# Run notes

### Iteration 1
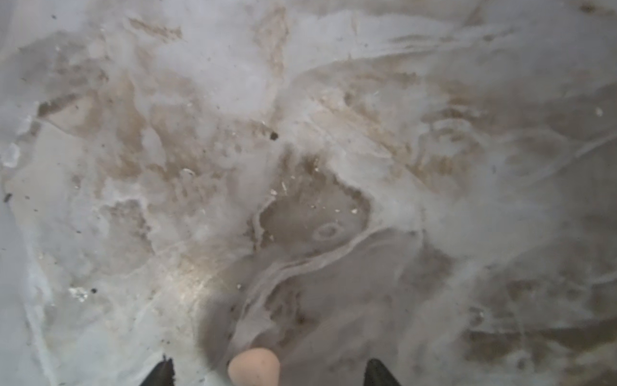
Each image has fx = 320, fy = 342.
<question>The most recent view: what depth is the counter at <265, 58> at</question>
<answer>approx. 0.104 m</answer>
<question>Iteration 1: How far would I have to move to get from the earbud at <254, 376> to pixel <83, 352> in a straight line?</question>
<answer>approx. 0.064 m</answer>

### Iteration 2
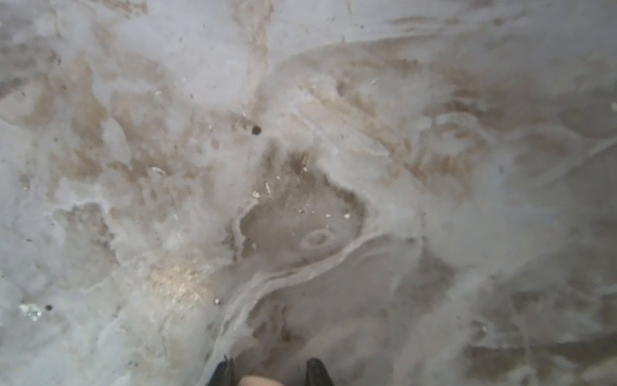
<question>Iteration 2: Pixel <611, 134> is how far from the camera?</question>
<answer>approx. 0.097 m</answer>

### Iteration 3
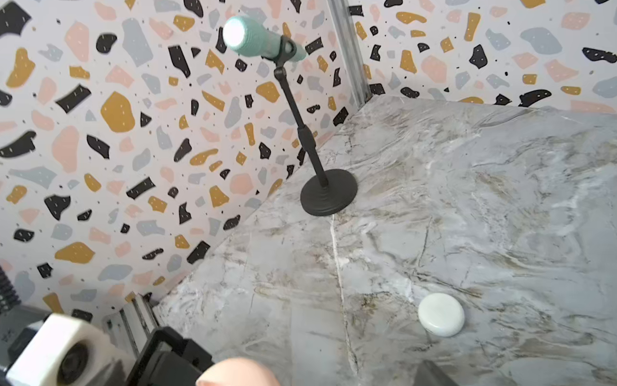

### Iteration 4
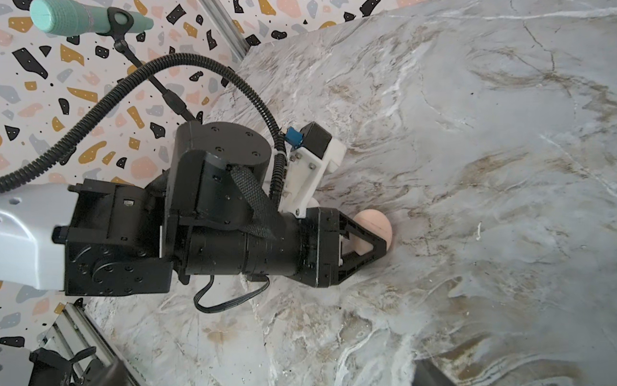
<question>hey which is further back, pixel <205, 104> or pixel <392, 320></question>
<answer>pixel <205, 104></answer>
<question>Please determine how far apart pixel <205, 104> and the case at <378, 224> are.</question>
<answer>approx. 0.649 m</answer>
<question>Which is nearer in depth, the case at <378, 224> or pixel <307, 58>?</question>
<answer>the case at <378, 224></answer>
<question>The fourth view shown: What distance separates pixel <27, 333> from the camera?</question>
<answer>approx. 0.582 m</answer>

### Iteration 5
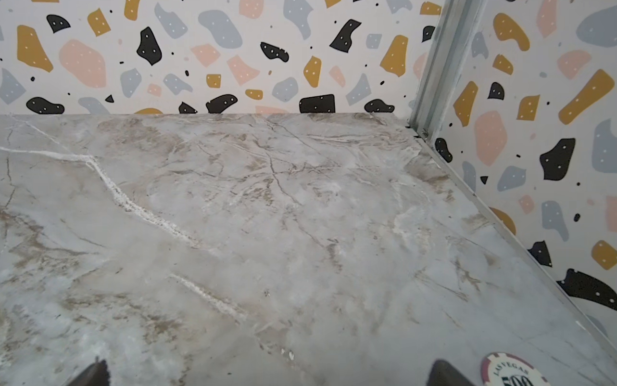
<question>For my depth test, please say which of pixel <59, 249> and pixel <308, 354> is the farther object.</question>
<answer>pixel <59, 249></answer>
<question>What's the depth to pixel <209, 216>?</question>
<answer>approx. 0.293 m</answer>
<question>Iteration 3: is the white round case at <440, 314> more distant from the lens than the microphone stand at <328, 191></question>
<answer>no</answer>
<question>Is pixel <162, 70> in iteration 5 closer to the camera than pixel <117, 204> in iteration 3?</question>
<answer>yes</answer>
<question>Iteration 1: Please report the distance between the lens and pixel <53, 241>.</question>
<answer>approx. 0.106 m</answer>
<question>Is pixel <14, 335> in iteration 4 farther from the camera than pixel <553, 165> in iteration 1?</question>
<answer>yes</answer>
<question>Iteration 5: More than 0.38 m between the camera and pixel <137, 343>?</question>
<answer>no</answer>
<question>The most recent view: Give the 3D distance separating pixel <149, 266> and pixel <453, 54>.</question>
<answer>approx. 0.465 m</answer>
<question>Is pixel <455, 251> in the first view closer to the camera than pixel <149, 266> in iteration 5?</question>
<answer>yes</answer>
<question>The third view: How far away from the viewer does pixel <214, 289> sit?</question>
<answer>approx. 0.582 m</answer>
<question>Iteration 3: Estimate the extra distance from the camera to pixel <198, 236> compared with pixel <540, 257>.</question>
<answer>approx. 0.270 m</answer>
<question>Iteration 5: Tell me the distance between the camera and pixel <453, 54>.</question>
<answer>approx. 0.478 m</answer>
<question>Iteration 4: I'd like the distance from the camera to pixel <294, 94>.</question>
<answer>approx. 0.634 m</answer>
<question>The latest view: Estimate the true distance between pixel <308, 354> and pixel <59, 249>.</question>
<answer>approx. 0.212 m</answer>
